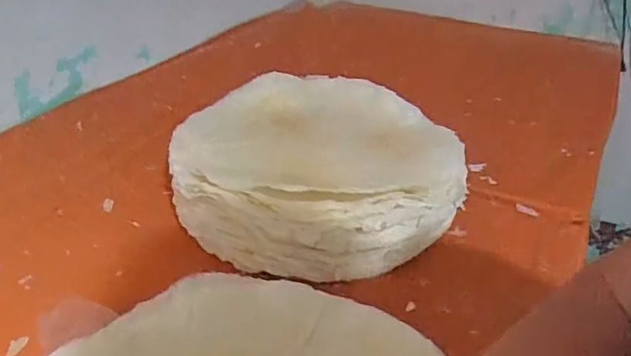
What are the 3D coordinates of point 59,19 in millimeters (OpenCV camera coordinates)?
(-334, -206, 728)

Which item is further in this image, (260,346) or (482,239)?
(482,239)

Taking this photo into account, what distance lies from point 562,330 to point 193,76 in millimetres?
718

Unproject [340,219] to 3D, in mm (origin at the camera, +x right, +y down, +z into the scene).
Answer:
(25, 41, 560)

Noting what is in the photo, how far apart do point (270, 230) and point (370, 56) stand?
1.940 feet

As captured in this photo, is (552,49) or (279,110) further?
(552,49)

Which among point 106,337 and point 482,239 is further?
point 482,239

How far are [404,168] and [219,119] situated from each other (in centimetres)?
23.0

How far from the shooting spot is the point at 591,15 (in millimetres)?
981

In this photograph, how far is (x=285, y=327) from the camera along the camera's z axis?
457 millimetres

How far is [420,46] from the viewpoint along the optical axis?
3.452 ft

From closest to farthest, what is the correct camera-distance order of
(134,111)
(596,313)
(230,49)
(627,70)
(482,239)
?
(596,313) < (482,239) < (134,111) < (230,49) < (627,70)

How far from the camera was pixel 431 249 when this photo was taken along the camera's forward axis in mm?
631

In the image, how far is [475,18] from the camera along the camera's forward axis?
1.111m

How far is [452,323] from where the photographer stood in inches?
22.24

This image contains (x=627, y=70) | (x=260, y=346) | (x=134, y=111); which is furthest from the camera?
(x=627, y=70)

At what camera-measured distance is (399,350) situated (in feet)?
1.444

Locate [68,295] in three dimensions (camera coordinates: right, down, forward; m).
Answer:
(-0.248, 0.118, 0.560)

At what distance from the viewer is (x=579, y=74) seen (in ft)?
3.715

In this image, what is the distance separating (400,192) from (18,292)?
39.7cm

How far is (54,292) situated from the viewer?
22.17 inches

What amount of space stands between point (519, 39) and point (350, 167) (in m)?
0.597

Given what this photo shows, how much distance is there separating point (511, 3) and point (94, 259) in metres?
0.844
